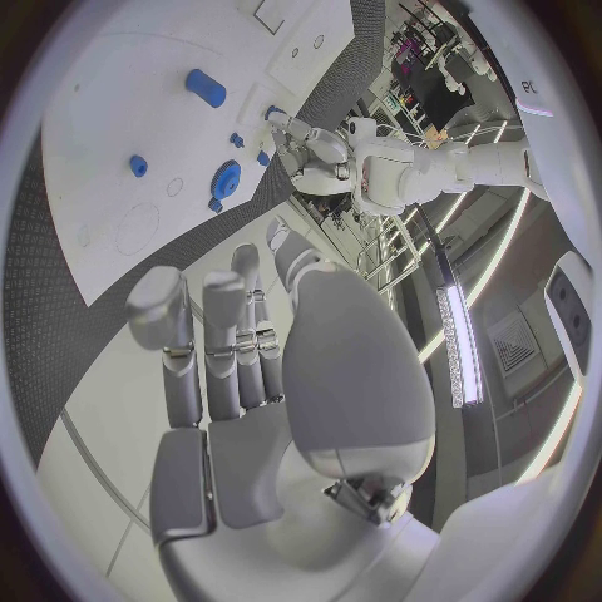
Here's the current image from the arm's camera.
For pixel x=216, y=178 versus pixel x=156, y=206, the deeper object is pixel x=216, y=178.
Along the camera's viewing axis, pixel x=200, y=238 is 33.4 centimetres out.
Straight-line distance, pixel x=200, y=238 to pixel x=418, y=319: 296.3 centimetres.
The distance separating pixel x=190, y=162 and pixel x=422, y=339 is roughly 290.9 centimetres.
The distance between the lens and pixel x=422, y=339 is 212.2 centimetres.
